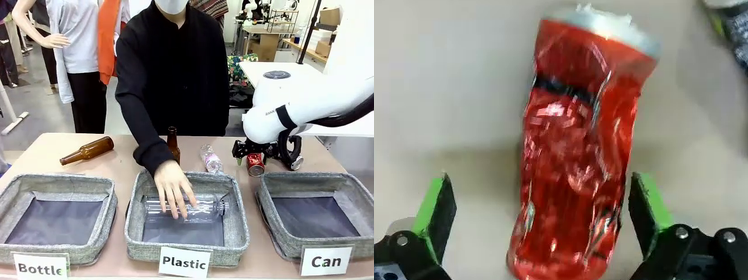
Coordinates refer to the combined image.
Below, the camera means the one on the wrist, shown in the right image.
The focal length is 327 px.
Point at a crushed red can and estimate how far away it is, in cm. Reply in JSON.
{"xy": [580, 150], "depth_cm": 12.4}
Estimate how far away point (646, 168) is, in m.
0.17
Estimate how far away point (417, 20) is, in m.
0.15
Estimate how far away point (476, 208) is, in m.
0.17
